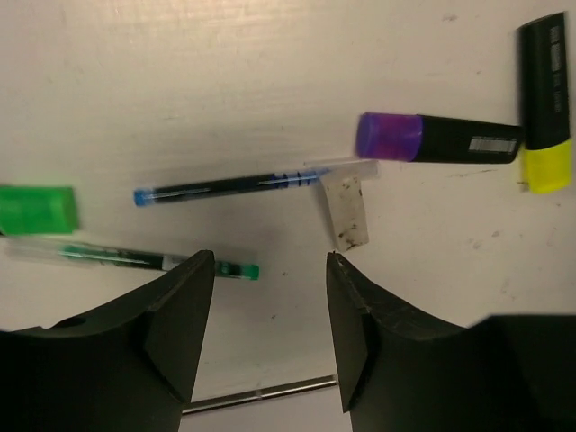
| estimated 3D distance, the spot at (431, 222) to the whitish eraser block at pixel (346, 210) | 0.075 meters. |
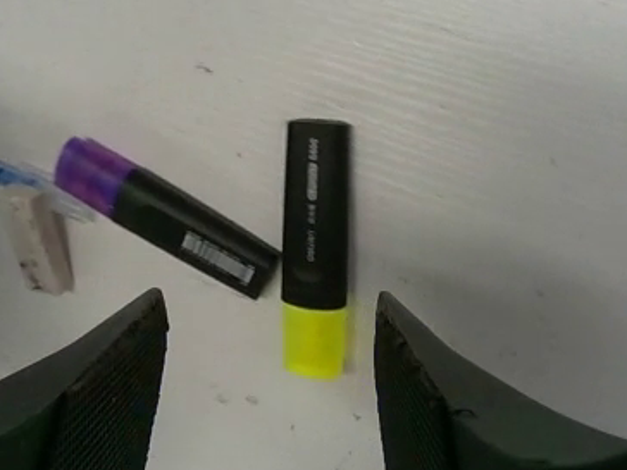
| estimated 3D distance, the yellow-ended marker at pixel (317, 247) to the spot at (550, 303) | 0.089 meters. |
